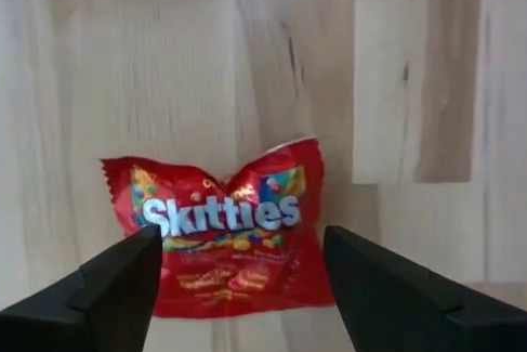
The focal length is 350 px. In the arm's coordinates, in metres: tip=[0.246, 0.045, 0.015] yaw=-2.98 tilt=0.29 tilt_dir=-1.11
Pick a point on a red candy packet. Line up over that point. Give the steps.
Red candy packet: pixel (242, 259)
Going straight down, the gripper lands at: (247, 238)
Offset right in the image: about -0.002 m
Offset up in the image: about -0.008 m
Image right, in the arm's axes = (cos(yaw), sin(yaw)) = (cos(-2.98), sin(-2.98)) = (-0.987, -0.161)
Image up, in the arm's axes = (-sin(yaw), cos(yaw)) = (0.161, -0.987)
Move = offset right * image right + offset up * image up = -0.002 * (-0.987, -0.161) + (-0.008) * (0.161, -0.987) = (0.001, 0.008) m
Goal = tip + move = (0.246, 0.045) + (0.001, 0.008) = (0.247, 0.053) m
Length of the move = sqrt(0.001^2 + 0.008^2) = 0.008 m
Lined up to begin with (within 0.02 m)? 0.008 < 0.02, so yes
